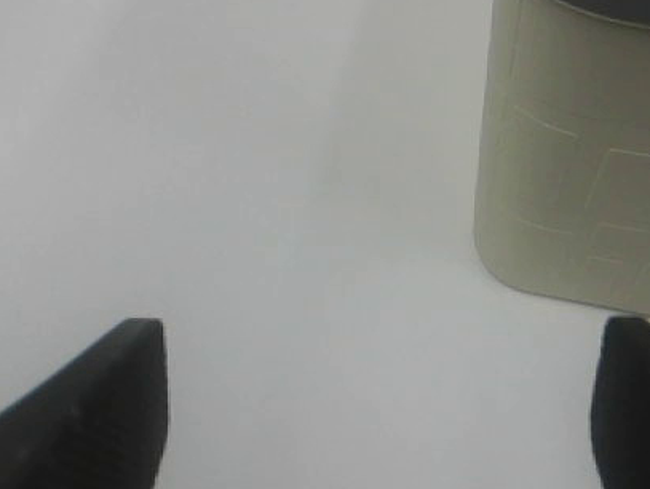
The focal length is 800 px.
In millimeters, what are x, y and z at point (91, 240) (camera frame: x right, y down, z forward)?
(-120, -3, 425)

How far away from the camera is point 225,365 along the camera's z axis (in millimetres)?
386

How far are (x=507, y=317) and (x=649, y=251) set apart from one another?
8.3 centimetres

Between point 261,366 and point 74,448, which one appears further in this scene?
point 261,366

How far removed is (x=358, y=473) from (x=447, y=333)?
0.259ft

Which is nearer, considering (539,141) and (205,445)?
(539,141)

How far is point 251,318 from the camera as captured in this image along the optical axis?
39.9 cm

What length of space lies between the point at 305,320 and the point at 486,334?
0.088 meters

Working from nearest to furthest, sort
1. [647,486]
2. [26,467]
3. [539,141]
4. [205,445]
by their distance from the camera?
[26,467] < [647,486] < [539,141] < [205,445]

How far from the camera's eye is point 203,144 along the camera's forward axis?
458 mm

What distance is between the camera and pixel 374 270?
41.1 centimetres

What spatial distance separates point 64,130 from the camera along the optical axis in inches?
18.34

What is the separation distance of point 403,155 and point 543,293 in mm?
114

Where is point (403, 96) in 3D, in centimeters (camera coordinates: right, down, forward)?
(4.7, -9.0, 47.7)

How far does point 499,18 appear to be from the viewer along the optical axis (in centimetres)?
27.8

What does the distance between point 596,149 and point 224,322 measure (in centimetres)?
19.9

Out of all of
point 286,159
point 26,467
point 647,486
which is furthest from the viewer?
point 286,159

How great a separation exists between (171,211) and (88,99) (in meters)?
0.100

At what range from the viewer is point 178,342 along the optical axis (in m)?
0.393

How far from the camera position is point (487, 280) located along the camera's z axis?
407mm

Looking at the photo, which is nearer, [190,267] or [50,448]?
[50,448]

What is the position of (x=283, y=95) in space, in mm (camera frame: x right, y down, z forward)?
(-25, -90, 479)

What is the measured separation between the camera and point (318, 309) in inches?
15.77
